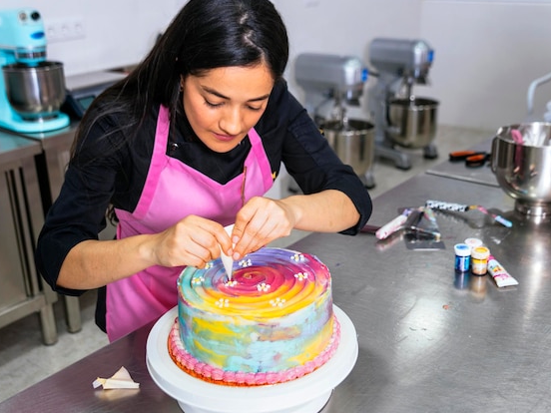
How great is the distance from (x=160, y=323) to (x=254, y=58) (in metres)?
0.50

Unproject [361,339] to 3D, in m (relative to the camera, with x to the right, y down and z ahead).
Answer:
(0.16, 0.25, 1.22)

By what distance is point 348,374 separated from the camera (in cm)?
110

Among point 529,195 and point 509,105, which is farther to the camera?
point 509,105

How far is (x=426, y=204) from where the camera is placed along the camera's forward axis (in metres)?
1.83

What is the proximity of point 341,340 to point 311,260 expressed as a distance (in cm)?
17

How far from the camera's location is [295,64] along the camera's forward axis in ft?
13.0

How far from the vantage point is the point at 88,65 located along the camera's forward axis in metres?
3.08

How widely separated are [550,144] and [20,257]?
1.90 metres

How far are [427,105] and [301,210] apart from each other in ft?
11.2

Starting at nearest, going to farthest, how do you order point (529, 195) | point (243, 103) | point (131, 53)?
point (243, 103) → point (529, 195) → point (131, 53)

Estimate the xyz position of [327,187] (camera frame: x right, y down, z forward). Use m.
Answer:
(0.12, -0.04, 1.47)

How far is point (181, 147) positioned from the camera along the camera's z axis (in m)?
1.39

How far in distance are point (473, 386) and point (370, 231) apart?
64 centimetres

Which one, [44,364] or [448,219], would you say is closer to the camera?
[448,219]

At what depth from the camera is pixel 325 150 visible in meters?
1.54

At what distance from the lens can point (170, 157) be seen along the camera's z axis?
138 cm

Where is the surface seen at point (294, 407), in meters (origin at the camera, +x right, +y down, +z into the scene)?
(0.03, 0.30, 0.99)

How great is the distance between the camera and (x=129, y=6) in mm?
3176

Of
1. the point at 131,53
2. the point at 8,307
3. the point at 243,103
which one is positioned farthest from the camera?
the point at 131,53

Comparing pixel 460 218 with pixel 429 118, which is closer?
pixel 460 218

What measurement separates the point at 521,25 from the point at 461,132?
2.97 feet

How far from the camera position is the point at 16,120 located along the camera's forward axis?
2.58 m
